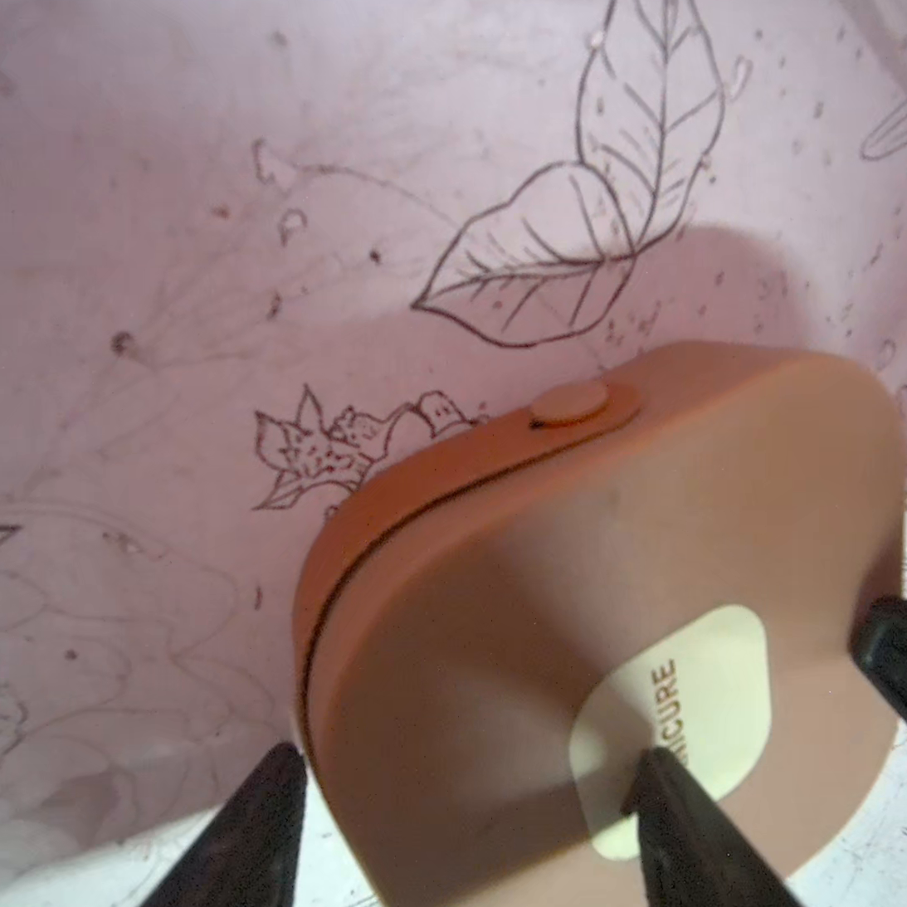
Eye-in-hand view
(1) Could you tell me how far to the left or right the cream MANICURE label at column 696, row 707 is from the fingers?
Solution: 4 cm to the right, roughly.
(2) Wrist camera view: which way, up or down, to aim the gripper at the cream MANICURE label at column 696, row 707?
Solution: I'd say up.
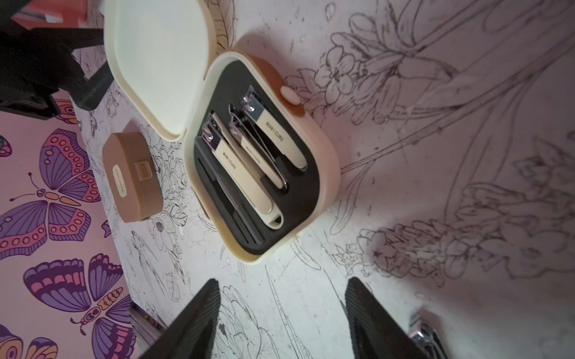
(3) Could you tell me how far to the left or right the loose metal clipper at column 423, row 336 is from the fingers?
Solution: 6 cm to the right, roughly.
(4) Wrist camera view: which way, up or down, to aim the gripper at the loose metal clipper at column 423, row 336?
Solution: I'd say down.
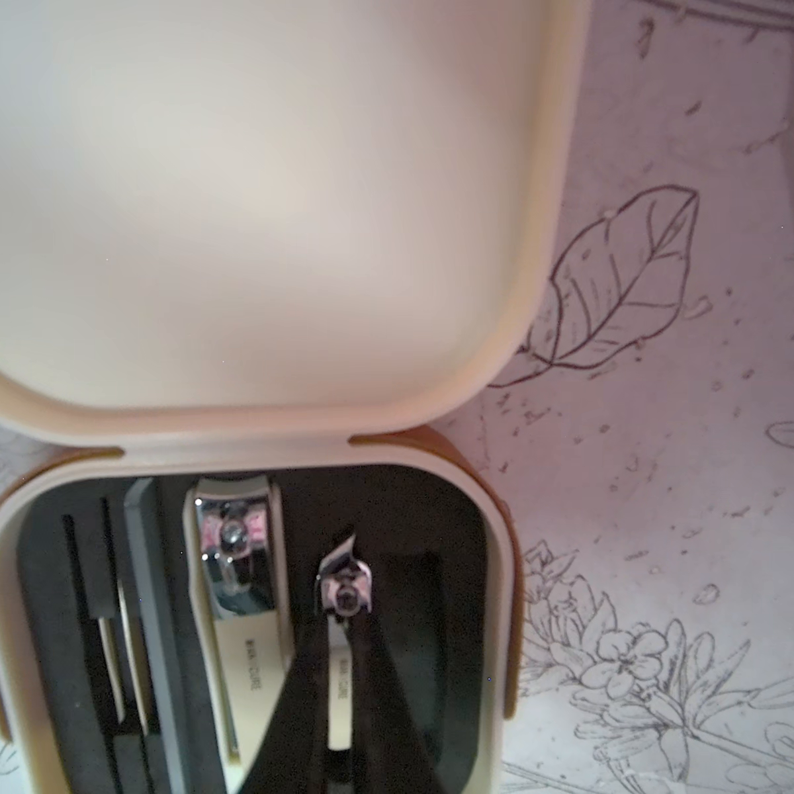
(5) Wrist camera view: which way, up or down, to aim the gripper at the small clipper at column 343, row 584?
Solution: I'd say up.
